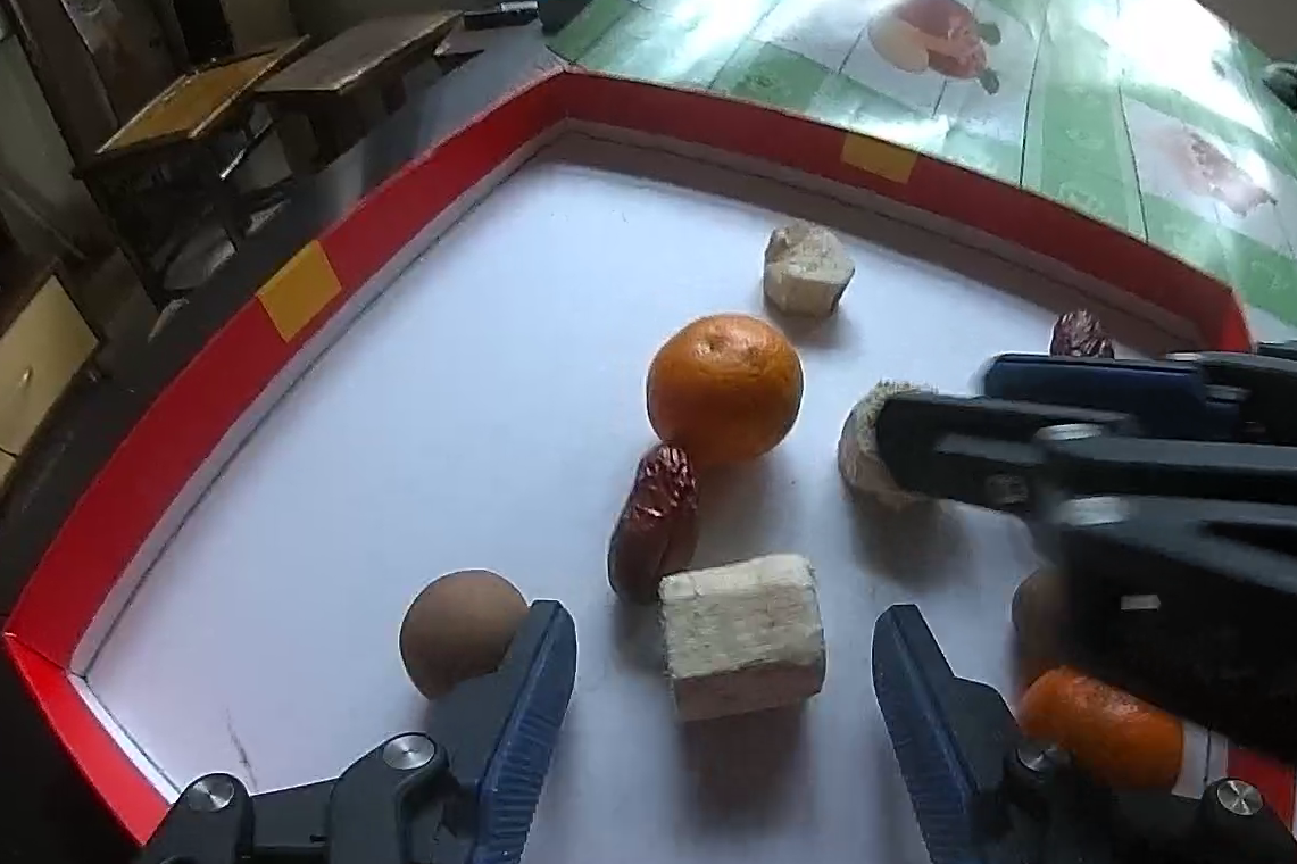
Tell me the width of the rectangular beige cake block at pixel x=745, y=633 in the real world. Answer in centimetres. Answer in JSON.
=> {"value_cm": 2.5}
How wide is the wrinkled dark-red date at pixel x=657, y=530, so I know how far to open the claw? Answer in centimetres. Answer in JSON.
=> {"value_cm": 1.5}
how big is the wrinkled dark-red date at pixel x=657, y=530 lengthwise
Answer in centimetres. Answer in JSON.
=> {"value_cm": 3.0}
how far is it the wrinkled dark-red date at pixel x=657, y=530 to the brown ball at pixel x=460, y=623
Answer in centimetres. Answer in JSON.
=> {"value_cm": 4.1}
What distance separates the wrinkled dark-red date at pixel x=657, y=530 from the camera? Answer in centimetres. Answer in JSON.
=> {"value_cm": 13.1}
